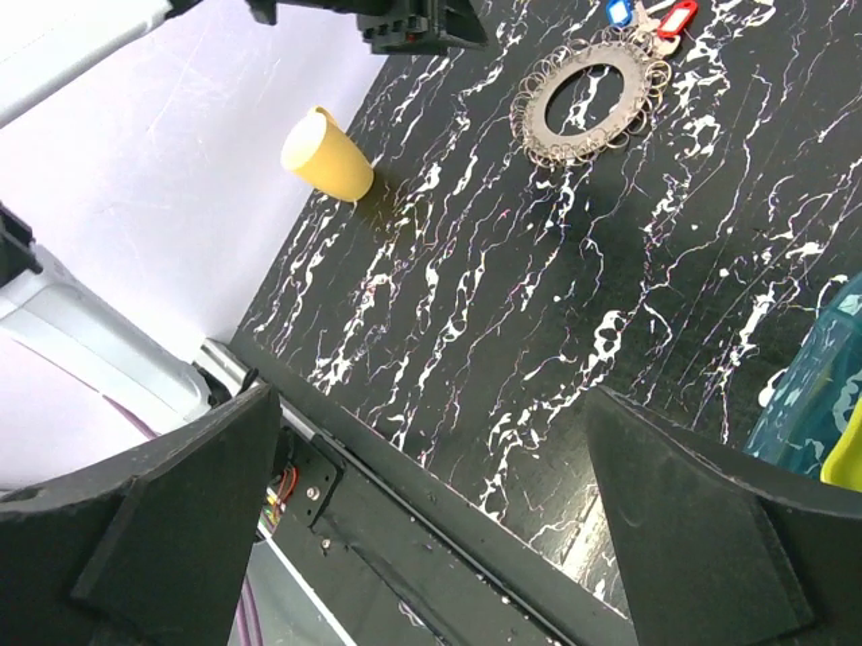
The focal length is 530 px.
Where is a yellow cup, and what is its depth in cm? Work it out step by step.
Pixel: (318, 151)
Edges: (293, 127), (362, 196)
Span in pixels = √((362 - 293)² + (196 - 127)²) = 98 px
Real span ≈ 12.1 cm
Depth = focal length · real span / span in pixels = 530 · 12.1 / 98 = 65.4 cm
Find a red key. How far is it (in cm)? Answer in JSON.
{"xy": [668, 23], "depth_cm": 50.5}
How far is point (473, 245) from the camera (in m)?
0.562
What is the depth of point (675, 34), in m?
0.497
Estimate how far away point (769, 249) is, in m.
0.384
